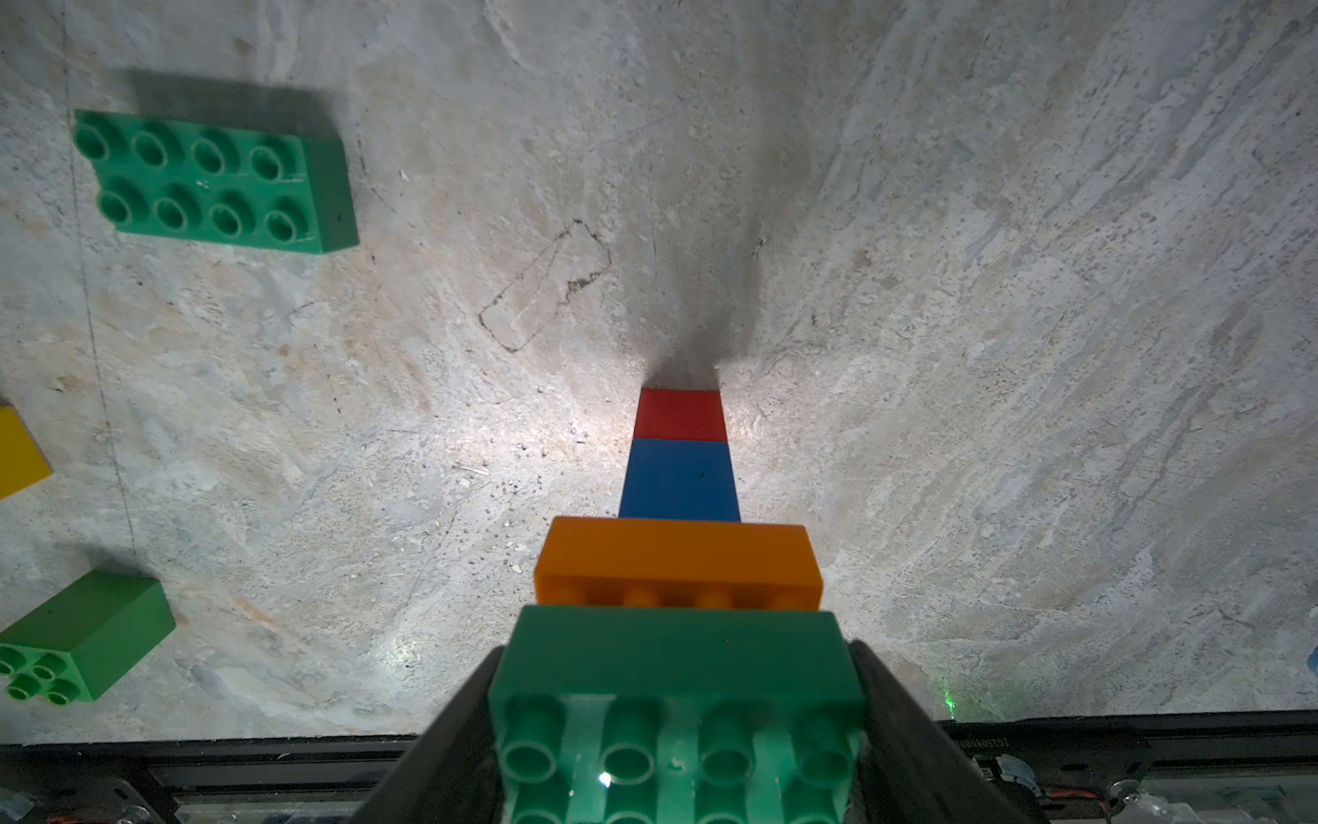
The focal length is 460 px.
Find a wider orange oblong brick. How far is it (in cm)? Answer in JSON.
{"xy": [611, 562], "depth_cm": 10.3}
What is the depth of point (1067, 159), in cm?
15.4
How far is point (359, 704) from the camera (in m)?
0.268
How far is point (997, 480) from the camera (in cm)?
20.5
